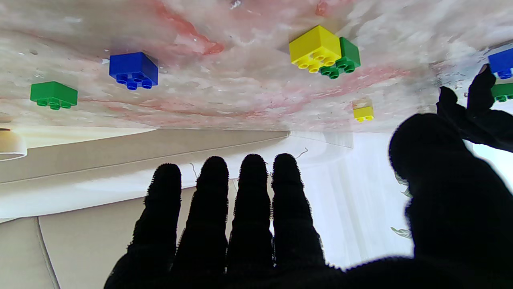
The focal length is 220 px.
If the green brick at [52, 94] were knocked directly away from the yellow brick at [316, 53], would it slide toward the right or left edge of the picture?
left
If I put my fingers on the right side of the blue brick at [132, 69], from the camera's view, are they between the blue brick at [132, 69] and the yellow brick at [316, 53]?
yes
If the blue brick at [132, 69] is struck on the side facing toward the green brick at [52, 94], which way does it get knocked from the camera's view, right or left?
right
